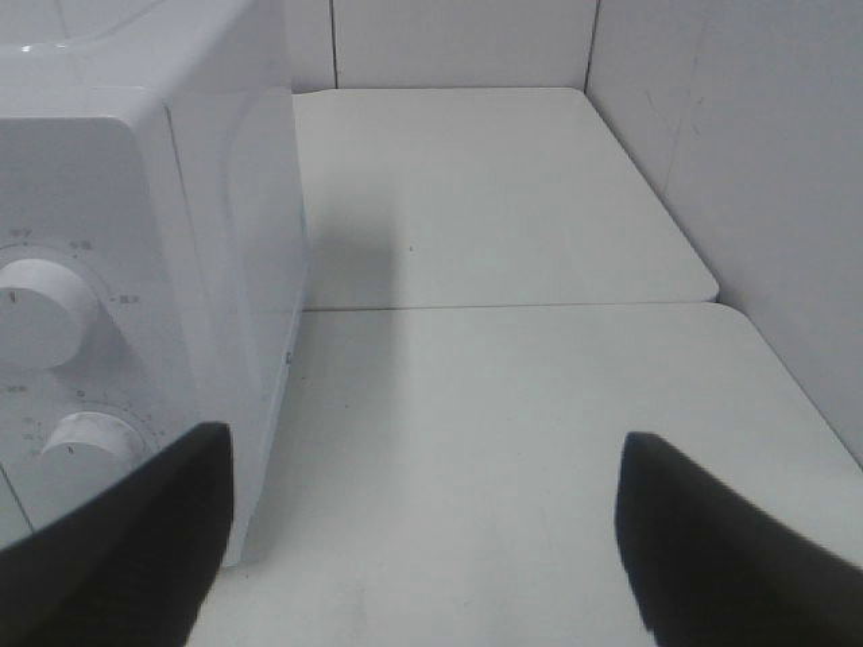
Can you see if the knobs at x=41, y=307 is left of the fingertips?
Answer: Yes
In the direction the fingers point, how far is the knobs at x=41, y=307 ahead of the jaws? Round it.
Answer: 0.12 meters
